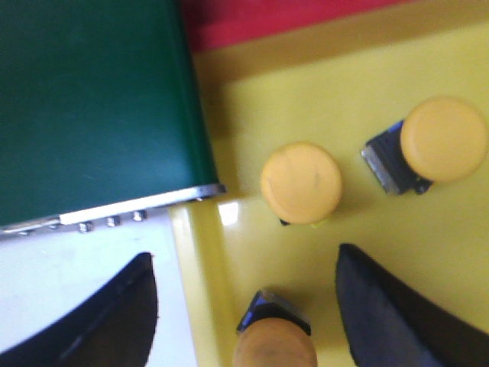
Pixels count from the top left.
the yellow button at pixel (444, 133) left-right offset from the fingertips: 3.5 inches to the right.
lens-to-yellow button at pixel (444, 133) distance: 6.9 inches.
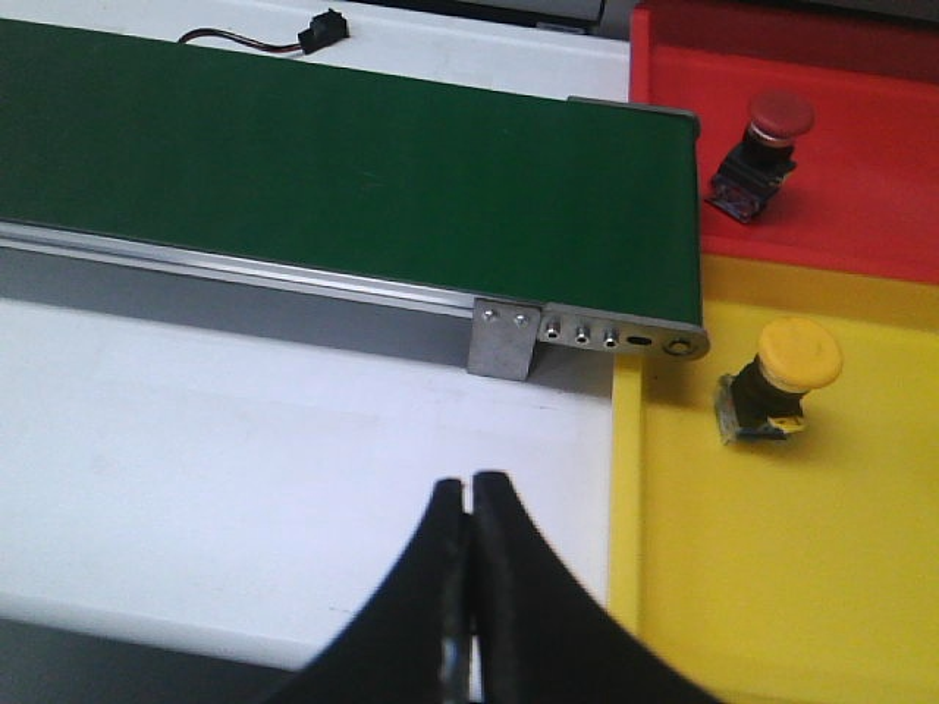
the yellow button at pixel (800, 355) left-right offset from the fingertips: 5.8 inches to the right.
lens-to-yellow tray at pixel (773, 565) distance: 13.8 inches.
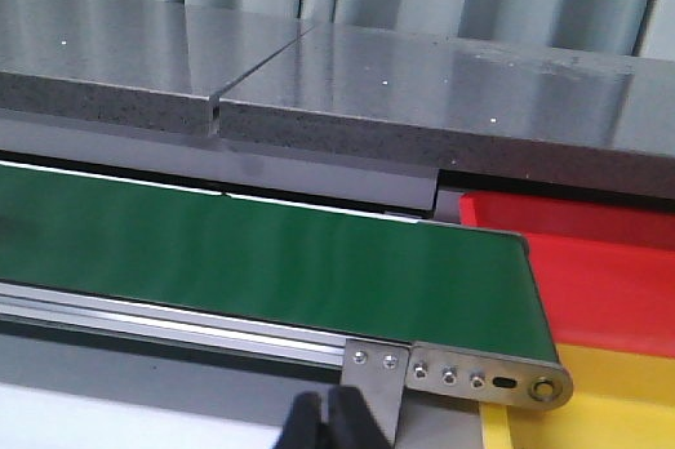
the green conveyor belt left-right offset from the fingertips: 2.6 inches to the left.
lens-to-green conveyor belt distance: 15.2 inches.
